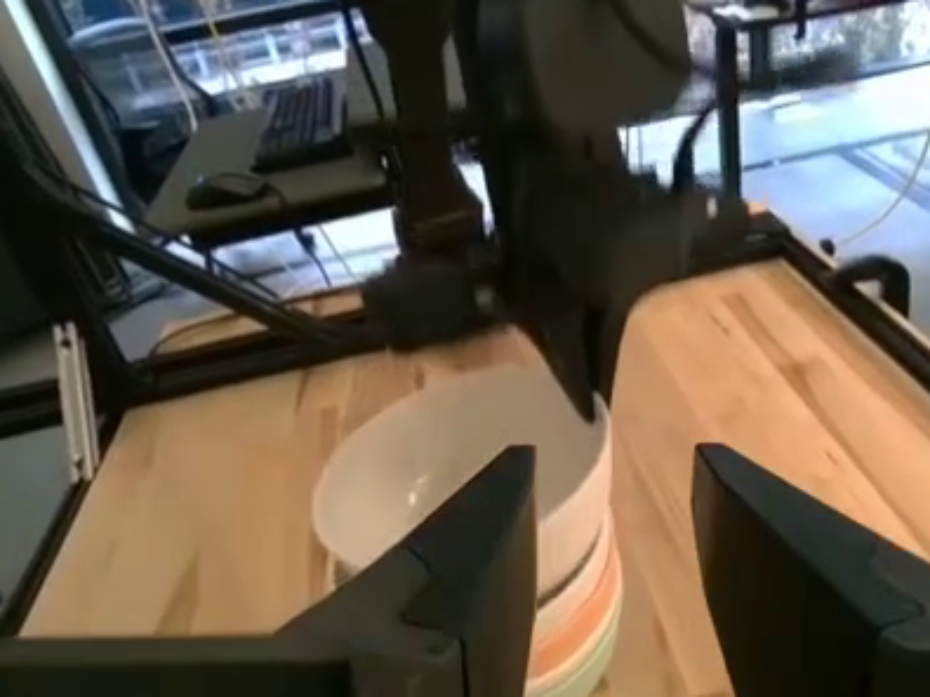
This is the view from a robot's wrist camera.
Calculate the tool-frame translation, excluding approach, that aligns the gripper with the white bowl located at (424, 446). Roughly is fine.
To center the white bowl located at (424, 446) on the tool axis, the gripper moves 3 in to the left and 6 in down.
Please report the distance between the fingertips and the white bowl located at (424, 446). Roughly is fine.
The fingertips are 14 in from the white bowl located at (424, 446).
